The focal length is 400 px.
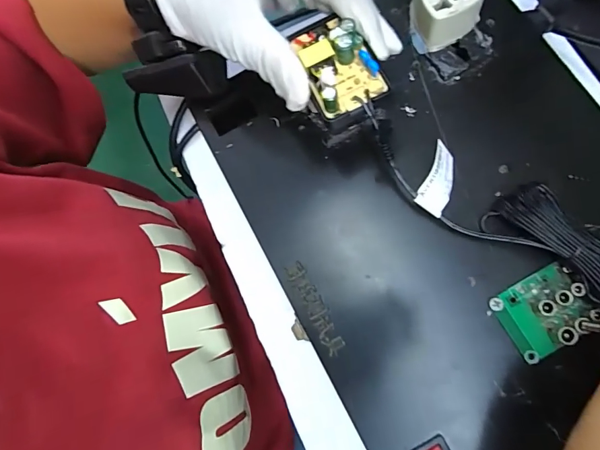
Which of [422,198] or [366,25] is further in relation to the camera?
[422,198]

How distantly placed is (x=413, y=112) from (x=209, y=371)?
0.22 meters

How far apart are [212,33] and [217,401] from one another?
0.22 m

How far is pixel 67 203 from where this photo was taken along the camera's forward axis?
0.795 ft

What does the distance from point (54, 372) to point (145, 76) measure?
18.2cm

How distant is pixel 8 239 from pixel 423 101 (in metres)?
0.24

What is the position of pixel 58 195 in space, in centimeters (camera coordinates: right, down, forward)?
(-13.6, -1.7, 24.2)

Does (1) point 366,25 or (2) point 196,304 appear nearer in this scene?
(1) point 366,25

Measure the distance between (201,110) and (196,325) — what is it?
0.15m

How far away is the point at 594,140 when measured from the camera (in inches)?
9.18

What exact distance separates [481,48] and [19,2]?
0.31m

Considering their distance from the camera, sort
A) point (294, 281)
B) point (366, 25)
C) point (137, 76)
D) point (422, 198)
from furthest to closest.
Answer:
point (137, 76)
point (294, 281)
point (422, 198)
point (366, 25)

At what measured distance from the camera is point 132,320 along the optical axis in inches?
9.88

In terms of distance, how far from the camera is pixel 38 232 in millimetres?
217

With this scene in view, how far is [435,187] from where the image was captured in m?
0.23

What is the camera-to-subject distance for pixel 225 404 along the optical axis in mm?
275

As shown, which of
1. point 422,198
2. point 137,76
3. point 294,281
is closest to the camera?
point 422,198

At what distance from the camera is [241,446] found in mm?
283

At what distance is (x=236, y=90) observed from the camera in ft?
0.93

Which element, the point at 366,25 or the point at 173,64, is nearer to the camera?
the point at 366,25

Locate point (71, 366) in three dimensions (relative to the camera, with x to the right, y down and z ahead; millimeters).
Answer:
(-110, 68, 208)

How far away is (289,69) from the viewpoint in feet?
0.67

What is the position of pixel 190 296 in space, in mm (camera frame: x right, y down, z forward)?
(-73, 48, 285)
